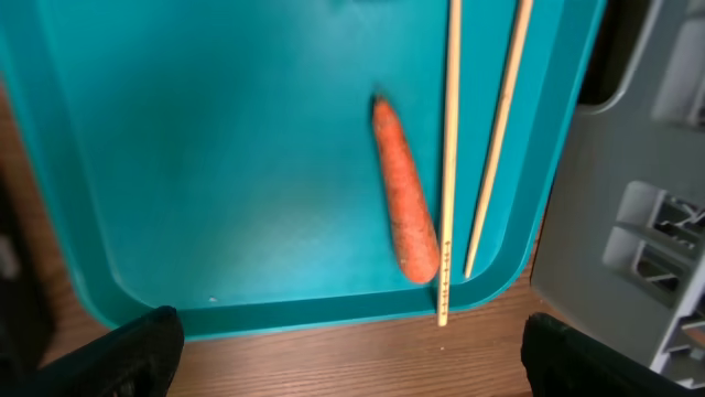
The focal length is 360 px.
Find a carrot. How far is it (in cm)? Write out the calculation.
Position in the image: (412, 225)
Opposite edges: (386, 192), (420, 185)
Size in the image = sqrt((420 - 386)^2 + (192 - 185)^2) = 35 px
Real size: about 2.1 cm
Depth = focal length * real size / size in the image = 360 * 2.1 / 35 = 21.6 cm
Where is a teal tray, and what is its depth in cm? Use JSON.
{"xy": [192, 100], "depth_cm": 19.0}
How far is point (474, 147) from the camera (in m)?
0.235
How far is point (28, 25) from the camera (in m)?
0.160
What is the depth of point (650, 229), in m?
0.205
